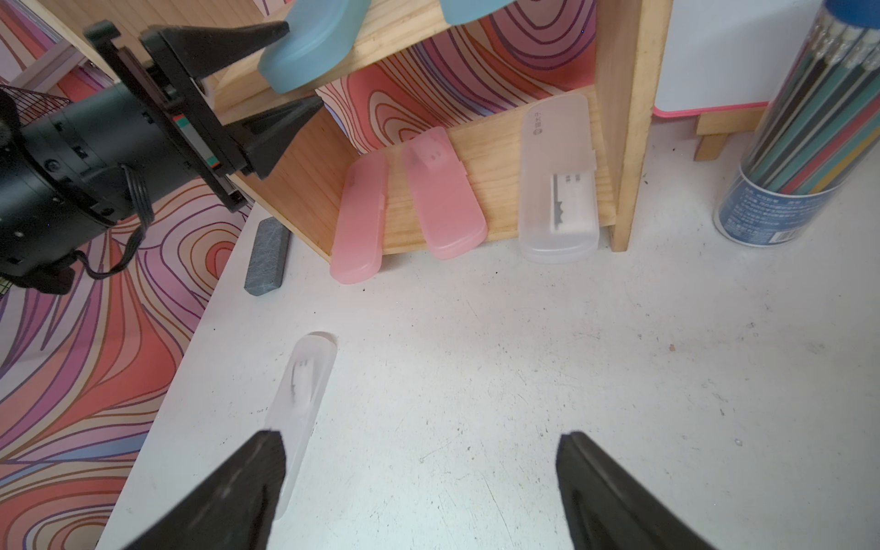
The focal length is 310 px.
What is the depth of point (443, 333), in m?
0.401
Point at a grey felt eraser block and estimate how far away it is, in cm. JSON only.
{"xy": [264, 277], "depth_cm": 57.9}
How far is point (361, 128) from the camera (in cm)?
64.1
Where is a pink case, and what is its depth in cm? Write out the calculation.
Pixel: (447, 207)
Edge pixels: (414, 204), (469, 182)
Apparent size = √((469 − 414)² + (204 − 182)²) = 59 px
Real size ≈ 7.6 cm
Distance from the camera = focal length × real size / apparent size = 310 × 7.6 / 59 = 39.9 cm
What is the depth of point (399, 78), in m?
0.556
